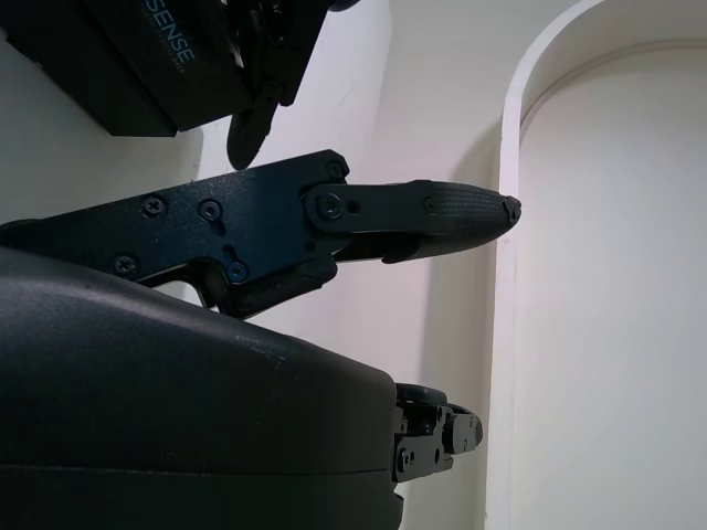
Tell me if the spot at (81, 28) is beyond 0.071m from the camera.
yes

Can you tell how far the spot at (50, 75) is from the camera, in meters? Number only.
0.182

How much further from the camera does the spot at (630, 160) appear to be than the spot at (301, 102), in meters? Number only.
0.524

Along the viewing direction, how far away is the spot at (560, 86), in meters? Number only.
1.109

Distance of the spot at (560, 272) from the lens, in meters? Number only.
0.923

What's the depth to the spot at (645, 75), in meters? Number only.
1.072

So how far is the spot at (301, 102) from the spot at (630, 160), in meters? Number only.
0.864

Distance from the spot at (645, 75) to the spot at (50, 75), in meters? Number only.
1.285

